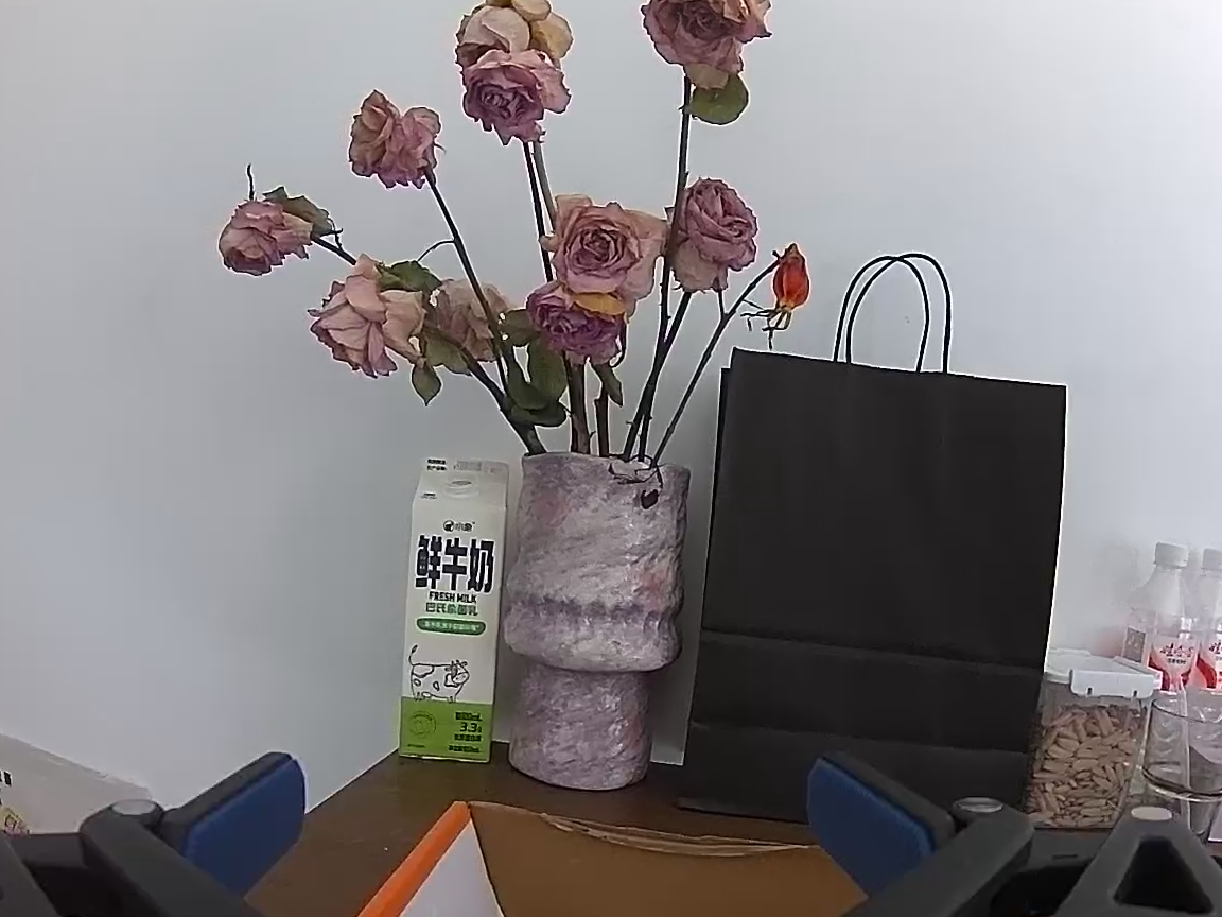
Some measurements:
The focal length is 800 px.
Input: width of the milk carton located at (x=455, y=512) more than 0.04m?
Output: Yes
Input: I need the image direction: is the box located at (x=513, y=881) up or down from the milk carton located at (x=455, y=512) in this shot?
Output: Down
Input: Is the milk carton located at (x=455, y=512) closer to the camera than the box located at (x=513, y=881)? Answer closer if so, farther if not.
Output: Farther
